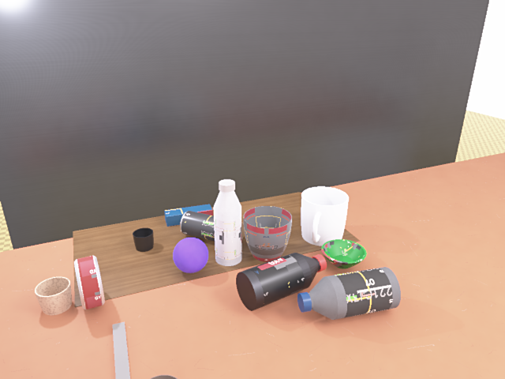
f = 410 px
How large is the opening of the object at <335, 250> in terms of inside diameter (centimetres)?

7.9

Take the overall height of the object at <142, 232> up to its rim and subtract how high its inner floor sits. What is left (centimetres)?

3.3

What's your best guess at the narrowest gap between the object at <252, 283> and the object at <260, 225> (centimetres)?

4.2

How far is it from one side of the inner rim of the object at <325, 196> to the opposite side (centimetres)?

9.4

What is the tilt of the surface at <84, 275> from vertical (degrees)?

51

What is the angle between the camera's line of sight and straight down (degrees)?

66

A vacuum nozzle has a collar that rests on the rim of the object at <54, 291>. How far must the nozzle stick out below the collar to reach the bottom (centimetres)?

3.6

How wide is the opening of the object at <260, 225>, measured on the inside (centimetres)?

9.4

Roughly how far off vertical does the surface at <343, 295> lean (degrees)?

40

